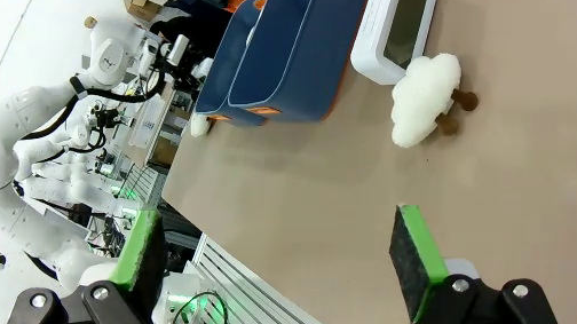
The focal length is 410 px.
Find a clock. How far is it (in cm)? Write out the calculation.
Location: (392, 28)
Edge pixels: (363, 16), (427, 37)
Size in the image = √((427 - 363)² + (37 - 16)²) = 67 px
Physical size ≈ 8.1 cm
Depth = focal length · physical size / size in the image = 410 · 8.1 / 67 = 49.6 cm
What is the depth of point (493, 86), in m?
0.364
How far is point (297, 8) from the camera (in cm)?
81.4
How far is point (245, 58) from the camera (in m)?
0.753
